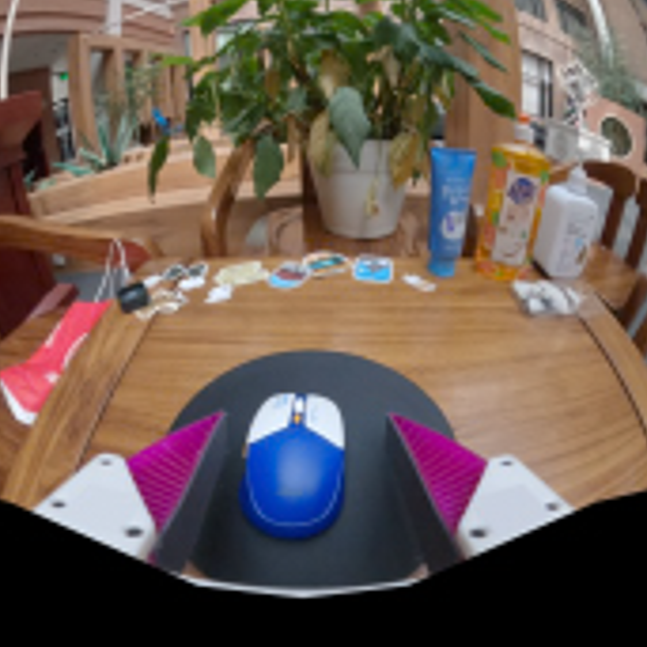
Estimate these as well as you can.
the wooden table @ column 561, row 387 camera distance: 0.248 meters
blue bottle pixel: column 452, row 209
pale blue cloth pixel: not in this picture
